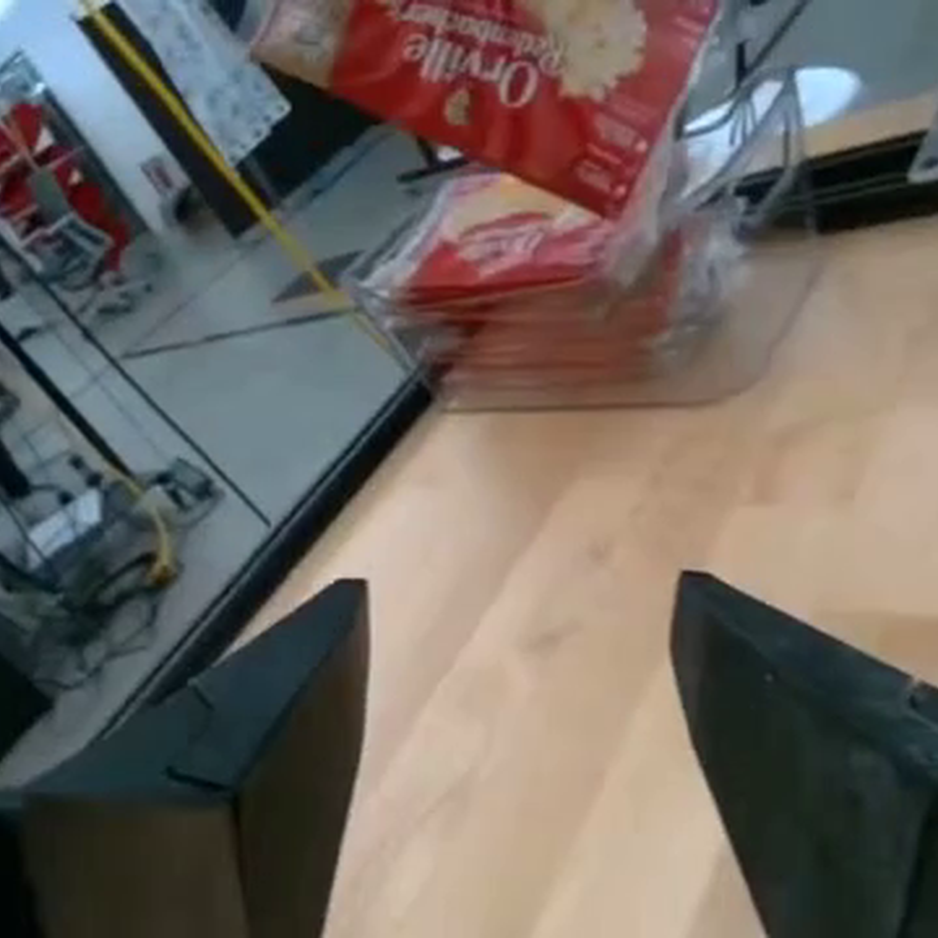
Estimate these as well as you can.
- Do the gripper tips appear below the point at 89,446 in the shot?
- Yes.
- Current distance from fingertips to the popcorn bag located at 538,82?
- The popcorn bag located at 538,82 sits 11.1in from the gripper's fingertips.
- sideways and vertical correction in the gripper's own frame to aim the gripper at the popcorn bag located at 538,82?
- The alignment correction needed for the popcorn bag located at 538,82 in gripper coordinates is 1.0in to the right and 3.5in up.
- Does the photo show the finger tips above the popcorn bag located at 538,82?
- No.
